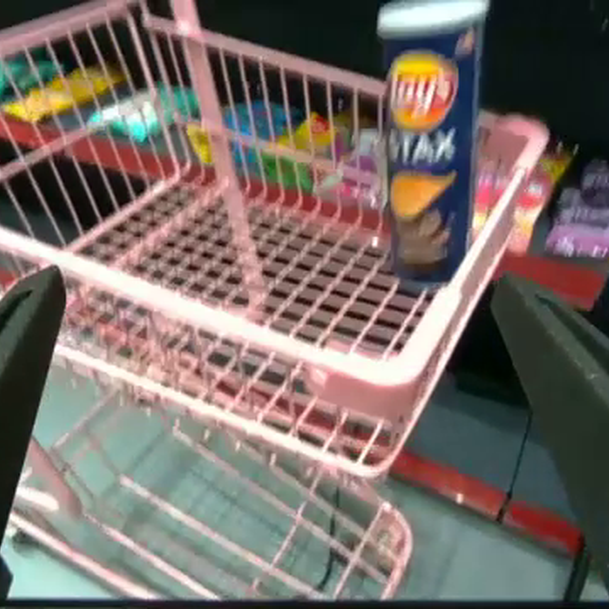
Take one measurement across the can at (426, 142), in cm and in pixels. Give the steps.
Actual span ≈ 6.0 cm
Edges: (386, 142), (474, 142)
Apparent span = 474 - 386 = 88 px
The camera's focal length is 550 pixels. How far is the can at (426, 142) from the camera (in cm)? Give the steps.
Depth = focal length · actual span / apparent span = 550 · 6.0 / 88 = 37.5 cm
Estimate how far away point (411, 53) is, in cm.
35.9
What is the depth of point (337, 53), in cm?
92.4
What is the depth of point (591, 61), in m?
0.762
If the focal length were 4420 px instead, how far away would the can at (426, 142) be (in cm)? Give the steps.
Depth = focal length · actual span / apparent span = 4420 · 6.0 / 88 = 301.4 cm
